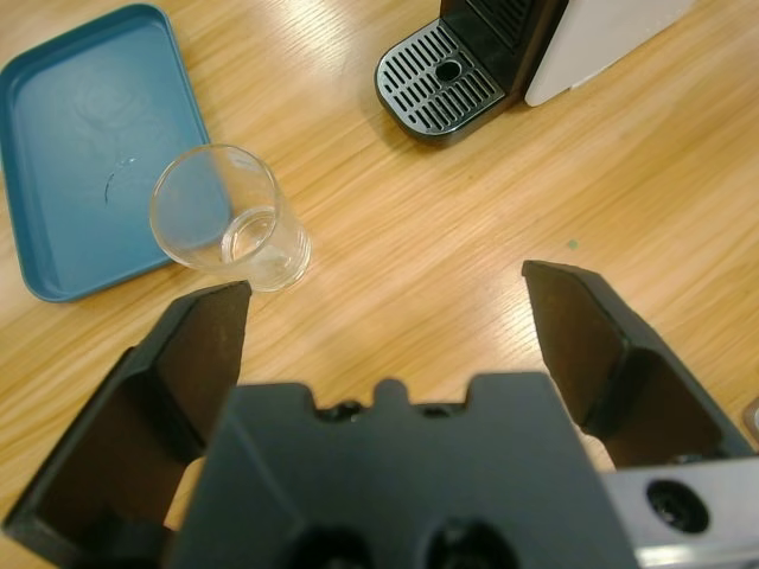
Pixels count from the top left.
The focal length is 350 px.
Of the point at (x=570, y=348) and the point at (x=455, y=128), the point at (x=455, y=128) is lower.
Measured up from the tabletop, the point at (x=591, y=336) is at 18 cm.
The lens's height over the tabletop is 26 cm.
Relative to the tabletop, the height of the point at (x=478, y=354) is 0 cm.
